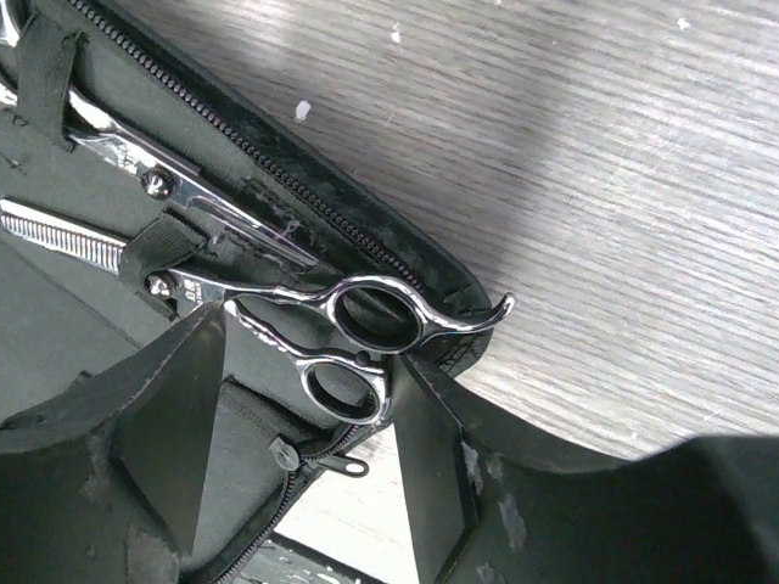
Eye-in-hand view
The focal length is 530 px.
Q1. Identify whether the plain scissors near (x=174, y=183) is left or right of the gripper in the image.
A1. left

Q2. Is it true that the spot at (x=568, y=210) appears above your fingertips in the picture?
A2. yes

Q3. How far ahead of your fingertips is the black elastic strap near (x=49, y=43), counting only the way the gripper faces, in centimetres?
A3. 5.4 centimetres

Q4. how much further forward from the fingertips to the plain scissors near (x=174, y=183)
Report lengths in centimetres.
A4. 3.2 centimetres

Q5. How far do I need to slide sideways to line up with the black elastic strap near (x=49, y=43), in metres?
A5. left: 0.065 metres

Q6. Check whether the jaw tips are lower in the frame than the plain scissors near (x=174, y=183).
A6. yes

